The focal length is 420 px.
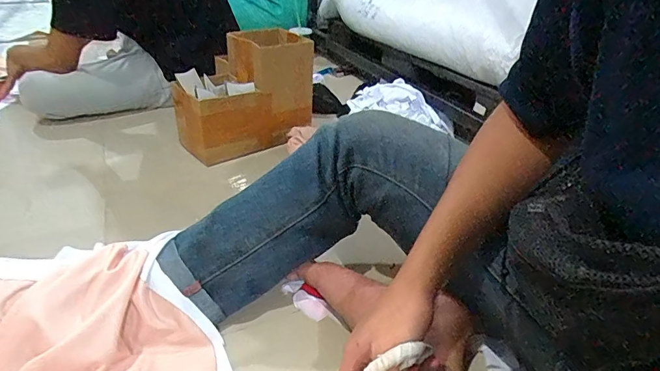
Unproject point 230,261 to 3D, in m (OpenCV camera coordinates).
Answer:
(-0.129, 0.099, 0.546)

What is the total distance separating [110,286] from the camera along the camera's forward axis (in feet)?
1.70

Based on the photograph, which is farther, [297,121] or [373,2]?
[373,2]

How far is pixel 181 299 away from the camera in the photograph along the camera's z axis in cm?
53.7

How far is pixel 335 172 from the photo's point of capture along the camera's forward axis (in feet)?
1.90

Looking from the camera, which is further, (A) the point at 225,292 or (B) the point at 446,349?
(A) the point at 225,292

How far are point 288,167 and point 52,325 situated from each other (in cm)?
34.5

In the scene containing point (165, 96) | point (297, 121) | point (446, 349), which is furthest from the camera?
point (165, 96)

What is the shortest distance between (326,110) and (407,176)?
746mm

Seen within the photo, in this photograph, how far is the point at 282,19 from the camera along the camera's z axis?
6.426 ft

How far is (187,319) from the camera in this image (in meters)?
0.54

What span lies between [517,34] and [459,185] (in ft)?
2.51

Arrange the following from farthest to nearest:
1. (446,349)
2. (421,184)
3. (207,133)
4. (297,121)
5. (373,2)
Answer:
(373,2)
(297,121)
(207,133)
(421,184)
(446,349)

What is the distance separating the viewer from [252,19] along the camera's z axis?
213.3cm

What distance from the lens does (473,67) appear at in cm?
107.1

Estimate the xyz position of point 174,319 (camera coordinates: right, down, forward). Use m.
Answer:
(-0.200, 0.172, 0.539)

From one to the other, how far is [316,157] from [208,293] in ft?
0.76

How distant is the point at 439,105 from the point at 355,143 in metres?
0.69

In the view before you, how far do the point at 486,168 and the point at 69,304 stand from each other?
0.51 metres

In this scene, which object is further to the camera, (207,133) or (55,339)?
(207,133)

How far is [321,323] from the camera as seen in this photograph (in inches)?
23.10

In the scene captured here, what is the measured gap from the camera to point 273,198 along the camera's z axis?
0.57 m

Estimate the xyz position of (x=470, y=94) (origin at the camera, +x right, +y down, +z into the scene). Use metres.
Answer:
(0.388, -0.253, 1.161)
